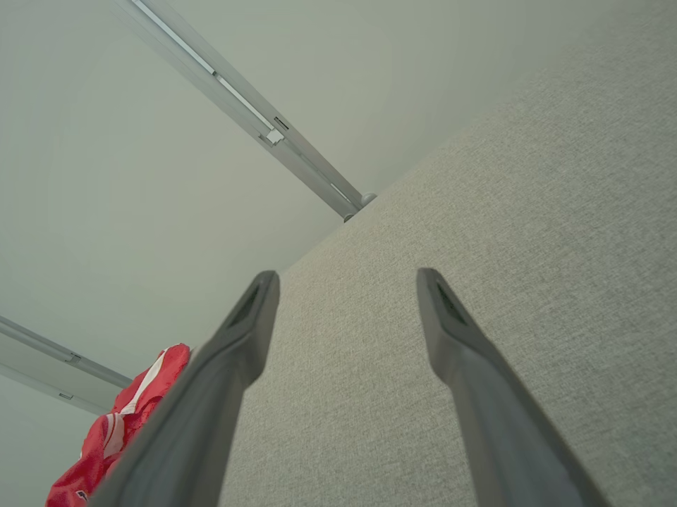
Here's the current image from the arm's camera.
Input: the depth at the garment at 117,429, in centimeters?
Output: Roughly 53 cm.
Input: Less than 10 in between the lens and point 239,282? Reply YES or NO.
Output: NO.
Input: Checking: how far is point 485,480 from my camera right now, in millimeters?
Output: Roughly 63 mm.
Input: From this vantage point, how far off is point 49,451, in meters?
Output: Roughly 0.92 m.
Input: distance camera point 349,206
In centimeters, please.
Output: Roughly 83 cm.
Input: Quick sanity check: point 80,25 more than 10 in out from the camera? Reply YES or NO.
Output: YES.
